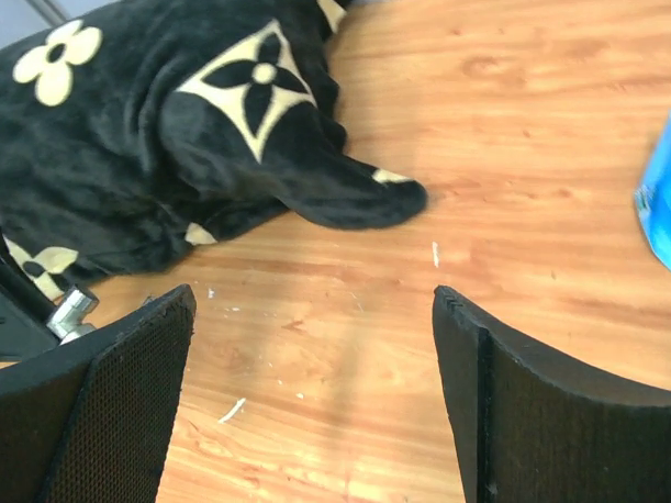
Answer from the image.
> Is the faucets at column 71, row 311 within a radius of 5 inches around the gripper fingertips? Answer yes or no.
no
